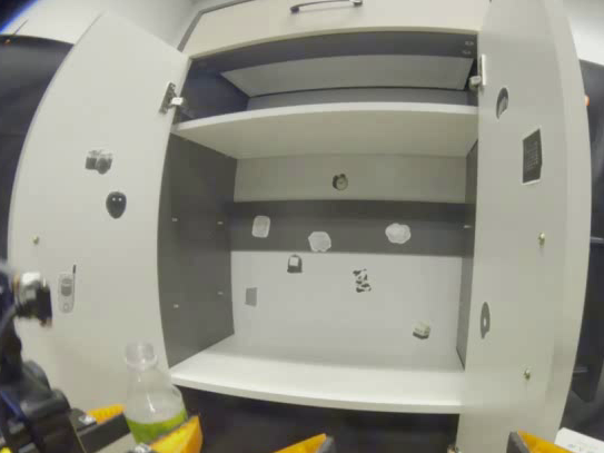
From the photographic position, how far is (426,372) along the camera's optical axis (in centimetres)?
51.8

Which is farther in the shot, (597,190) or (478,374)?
(597,190)

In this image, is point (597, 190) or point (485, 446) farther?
point (597, 190)

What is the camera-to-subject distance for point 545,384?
0.144m

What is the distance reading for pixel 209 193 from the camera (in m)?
0.693

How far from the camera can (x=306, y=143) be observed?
0.671m

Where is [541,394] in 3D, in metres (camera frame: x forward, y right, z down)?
(0.148, 0.133, 0.106)

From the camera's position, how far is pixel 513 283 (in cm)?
23.4

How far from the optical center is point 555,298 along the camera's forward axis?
15.5cm

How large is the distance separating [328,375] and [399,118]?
18.40 inches

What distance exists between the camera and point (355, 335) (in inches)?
28.19

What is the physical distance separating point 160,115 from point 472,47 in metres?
0.493

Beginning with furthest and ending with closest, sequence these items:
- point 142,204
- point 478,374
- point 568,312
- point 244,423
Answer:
point 244,423 > point 142,204 > point 478,374 > point 568,312

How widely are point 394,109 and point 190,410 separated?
25.85 inches

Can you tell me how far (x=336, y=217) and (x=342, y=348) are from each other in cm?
30.9

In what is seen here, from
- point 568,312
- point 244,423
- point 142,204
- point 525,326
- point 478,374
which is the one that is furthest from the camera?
point 244,423

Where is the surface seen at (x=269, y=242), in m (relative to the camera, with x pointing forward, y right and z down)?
(0.781, -0.071, 0.036)

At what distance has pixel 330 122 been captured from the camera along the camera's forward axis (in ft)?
1.792

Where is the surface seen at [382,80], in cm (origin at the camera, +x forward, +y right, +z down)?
(68.5, 13.8, -35.4)

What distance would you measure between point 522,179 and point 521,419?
7.99 inches

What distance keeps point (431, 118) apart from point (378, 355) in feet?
1.616

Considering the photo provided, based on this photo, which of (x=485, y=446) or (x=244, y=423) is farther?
(x=244, y=423)

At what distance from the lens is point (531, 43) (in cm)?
20.3
